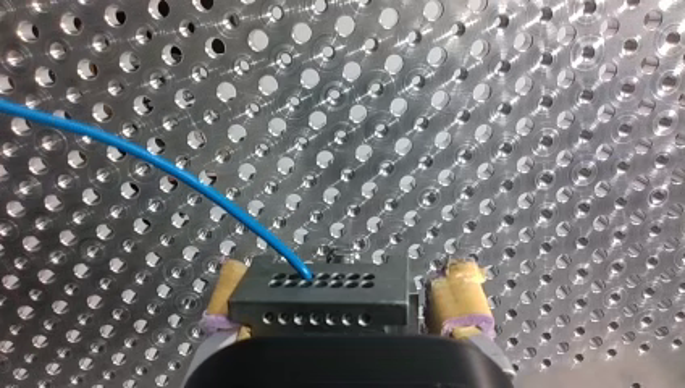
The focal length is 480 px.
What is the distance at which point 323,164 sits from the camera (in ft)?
0.813

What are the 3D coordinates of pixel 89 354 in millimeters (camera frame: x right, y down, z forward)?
(-148, 86, 284)

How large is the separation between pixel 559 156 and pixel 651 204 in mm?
61

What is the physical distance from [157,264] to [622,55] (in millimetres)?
257

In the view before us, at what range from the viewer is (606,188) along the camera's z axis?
259 mm

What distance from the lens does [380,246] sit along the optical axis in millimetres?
268

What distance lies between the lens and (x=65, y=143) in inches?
9.34

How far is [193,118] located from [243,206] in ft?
0.165

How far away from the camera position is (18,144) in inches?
9.38

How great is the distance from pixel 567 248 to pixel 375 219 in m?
0.110

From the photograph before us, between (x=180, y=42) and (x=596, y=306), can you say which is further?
(x=596, y=306)

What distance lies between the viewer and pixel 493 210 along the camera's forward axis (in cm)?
26.2

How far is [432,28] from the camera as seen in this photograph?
22.4 cm

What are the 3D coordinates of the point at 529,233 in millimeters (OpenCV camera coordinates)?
(102, 14, 269)

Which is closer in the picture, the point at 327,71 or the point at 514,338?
the point at 327,71

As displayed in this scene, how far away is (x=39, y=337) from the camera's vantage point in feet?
0.918

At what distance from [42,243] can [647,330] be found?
0.348 m

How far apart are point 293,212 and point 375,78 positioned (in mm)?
81

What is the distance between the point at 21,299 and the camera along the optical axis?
269 mm

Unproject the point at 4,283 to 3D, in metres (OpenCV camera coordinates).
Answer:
(-0.185, 0.041, 0.265)

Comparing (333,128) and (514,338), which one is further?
(514,338)
